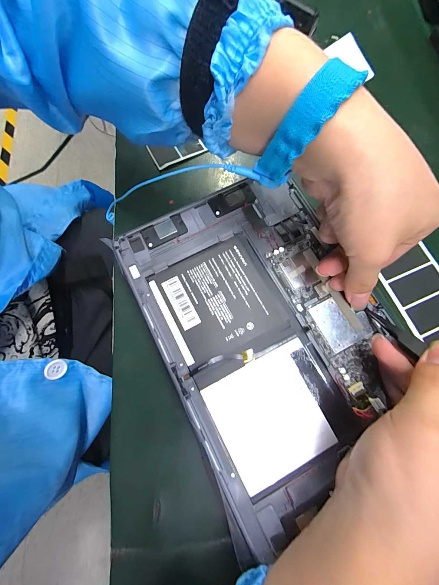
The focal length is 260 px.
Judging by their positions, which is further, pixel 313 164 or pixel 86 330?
pixel 86 330

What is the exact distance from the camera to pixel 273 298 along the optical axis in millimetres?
206

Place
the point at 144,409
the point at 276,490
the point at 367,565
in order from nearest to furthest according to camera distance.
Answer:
the point at 367,565 → the point at 276,490 → the point at 144,409

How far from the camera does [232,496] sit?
16.9cm

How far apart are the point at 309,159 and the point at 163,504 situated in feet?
0.821

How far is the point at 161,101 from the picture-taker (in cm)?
15.2

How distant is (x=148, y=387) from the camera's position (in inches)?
8.25

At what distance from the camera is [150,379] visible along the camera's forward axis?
0.700 ft

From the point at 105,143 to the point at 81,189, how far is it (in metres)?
0.966

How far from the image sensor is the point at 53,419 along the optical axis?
9.45 inches

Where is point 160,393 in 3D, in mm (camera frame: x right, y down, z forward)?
(-47, 82, 208)

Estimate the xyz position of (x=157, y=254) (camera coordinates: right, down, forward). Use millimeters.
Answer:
(-53, -32, 217)

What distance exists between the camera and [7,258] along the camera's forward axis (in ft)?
0.909

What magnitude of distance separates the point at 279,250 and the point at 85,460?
0.359 metres

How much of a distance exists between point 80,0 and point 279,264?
18.8cm

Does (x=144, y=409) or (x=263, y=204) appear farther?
(x=263, y=204)

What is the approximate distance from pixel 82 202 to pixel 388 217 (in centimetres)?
43.6

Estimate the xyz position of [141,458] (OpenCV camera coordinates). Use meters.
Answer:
(-0.059, 0.125, 0.195)

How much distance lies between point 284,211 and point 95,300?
303 millimetres

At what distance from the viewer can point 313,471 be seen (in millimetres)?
172

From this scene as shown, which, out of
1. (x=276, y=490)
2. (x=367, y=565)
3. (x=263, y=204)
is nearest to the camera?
(x=367, y=565)

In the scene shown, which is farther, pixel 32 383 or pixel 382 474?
pixel 32 383

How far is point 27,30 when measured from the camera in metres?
0.155
